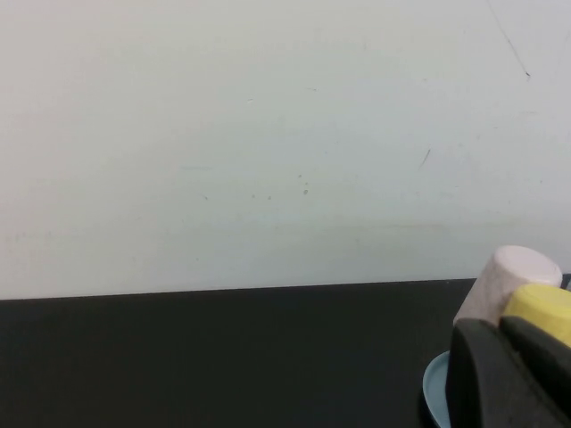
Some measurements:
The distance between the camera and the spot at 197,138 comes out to 23 inches.
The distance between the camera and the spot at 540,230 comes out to 31 inches.
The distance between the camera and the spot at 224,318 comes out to 24 inches.
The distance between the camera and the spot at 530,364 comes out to 4 inches.
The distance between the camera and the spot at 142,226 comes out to 24 inches.
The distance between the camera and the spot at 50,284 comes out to 24 inches.
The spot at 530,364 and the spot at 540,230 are 30 inches apart.
